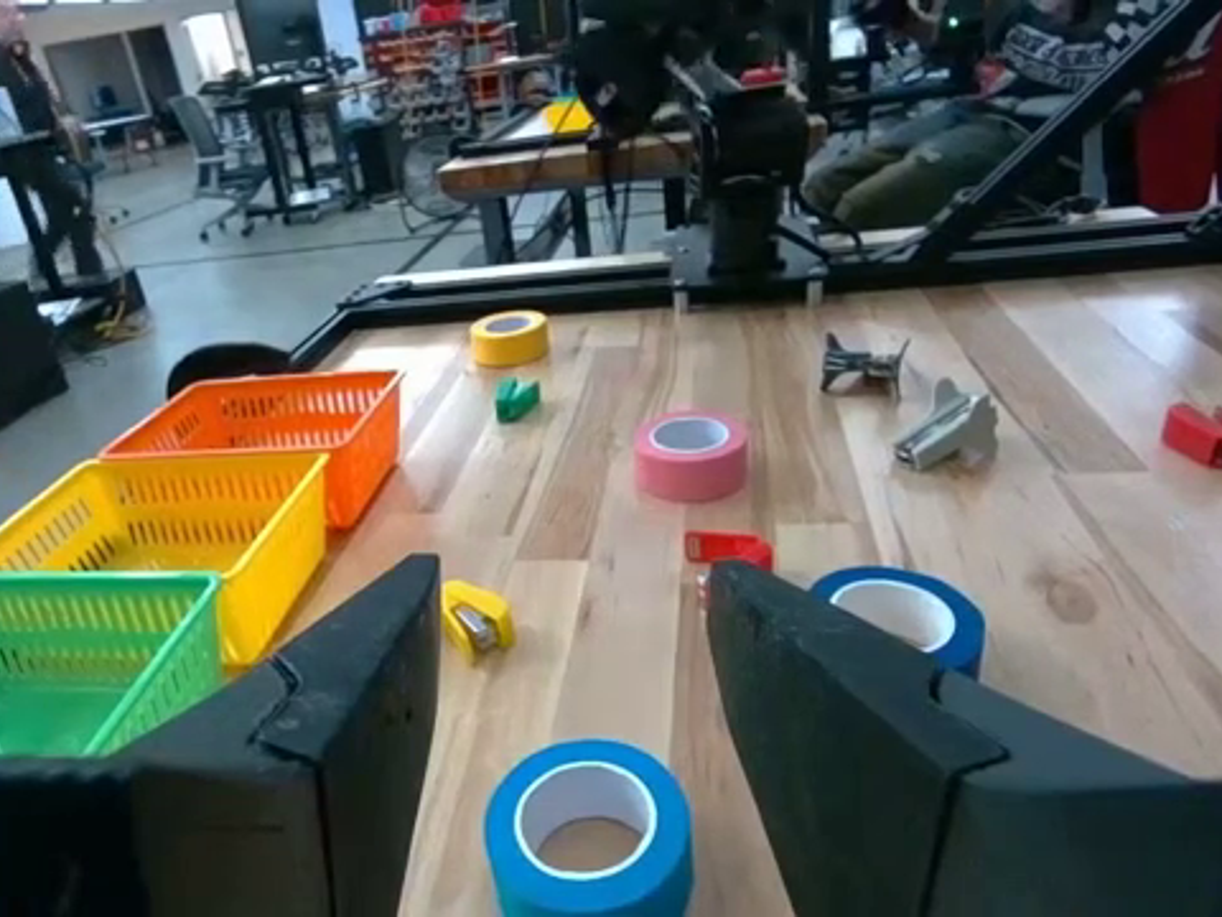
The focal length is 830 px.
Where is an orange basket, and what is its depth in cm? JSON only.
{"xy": [319, 411], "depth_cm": 53.8}
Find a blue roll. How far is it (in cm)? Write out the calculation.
Position in the image: (589, 778)
Endpoints: (484, 827), (688, 827)
Apparent span = 688 - 484 = 204 px
Physical span ≈ 6.0 cm
Depth = focal length × physical span / apparent span = 830 × 6.0 / 204 = 24.4 cm
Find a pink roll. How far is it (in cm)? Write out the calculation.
Position in the image: (691, 457)
Endpoints: (635, 455), (747, 455)
Apparent span = 747 - 635 = 112 px
Physical span ≈ 5.9 cm
Depth = focal length × physical span / apparent span = 830 × 5.9 / 112 = 43.7 cm
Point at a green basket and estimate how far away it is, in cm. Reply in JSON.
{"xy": [14, 663], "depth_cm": 37.2}
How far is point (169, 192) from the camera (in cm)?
552.5
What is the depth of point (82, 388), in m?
3.555
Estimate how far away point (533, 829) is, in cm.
25.6
